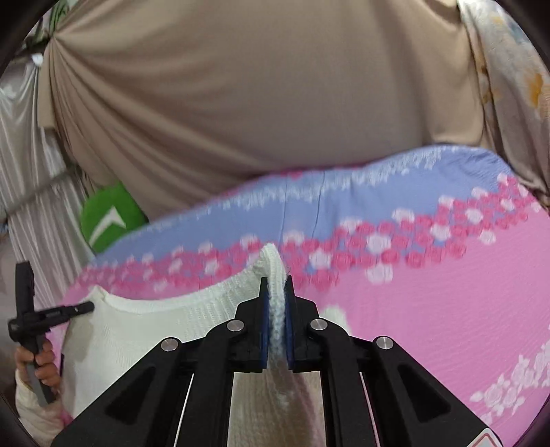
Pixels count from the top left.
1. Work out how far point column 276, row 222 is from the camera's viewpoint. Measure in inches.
Point column 276, row 222 sits about 16.9in away.
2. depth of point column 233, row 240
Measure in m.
The camera is 0.430m from point column 233, row 240.
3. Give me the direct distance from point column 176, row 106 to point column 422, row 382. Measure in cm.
~62.6cm
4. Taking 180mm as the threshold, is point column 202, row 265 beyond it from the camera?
Yes
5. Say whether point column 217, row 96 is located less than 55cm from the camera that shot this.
Yes
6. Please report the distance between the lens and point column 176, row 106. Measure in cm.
Approximately 44.0cm.
